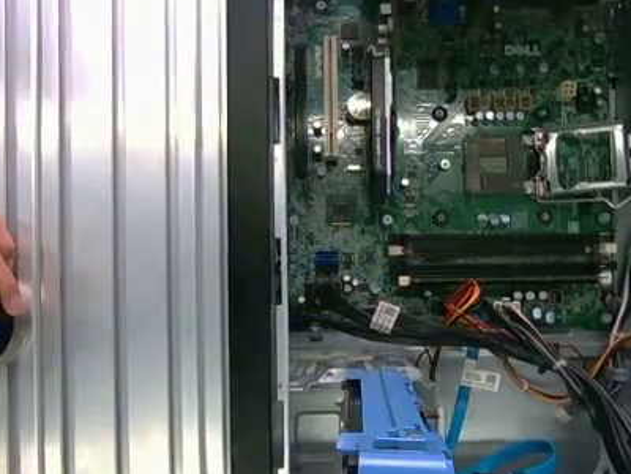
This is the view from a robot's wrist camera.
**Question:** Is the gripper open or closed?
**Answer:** No gripper jaws can be seen clearly, so it can't be told from this photo.

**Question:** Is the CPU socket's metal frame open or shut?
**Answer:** The metal frame is open.

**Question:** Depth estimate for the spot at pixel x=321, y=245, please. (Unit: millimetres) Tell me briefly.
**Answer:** 446 millimetres.

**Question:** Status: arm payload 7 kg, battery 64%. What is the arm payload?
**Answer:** The arm payload is 7 kg.

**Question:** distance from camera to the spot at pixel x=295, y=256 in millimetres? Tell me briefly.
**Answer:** Estimated at 446 millimetres.

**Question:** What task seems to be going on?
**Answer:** Assembling or disassembling a desktop computer.

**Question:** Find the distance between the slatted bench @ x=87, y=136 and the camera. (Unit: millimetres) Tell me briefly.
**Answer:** That's 481 millimetres.

